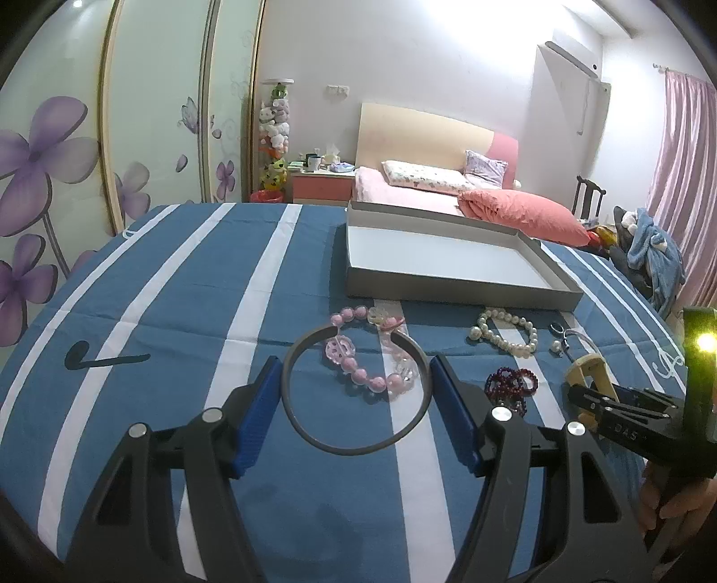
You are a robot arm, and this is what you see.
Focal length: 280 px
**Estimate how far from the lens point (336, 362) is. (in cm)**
20.4cm

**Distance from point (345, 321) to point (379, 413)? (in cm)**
9.2cm

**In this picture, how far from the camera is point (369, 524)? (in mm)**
112mm

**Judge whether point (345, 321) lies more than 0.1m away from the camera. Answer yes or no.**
yes

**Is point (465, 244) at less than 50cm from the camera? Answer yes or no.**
yes

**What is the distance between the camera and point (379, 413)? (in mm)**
175mm

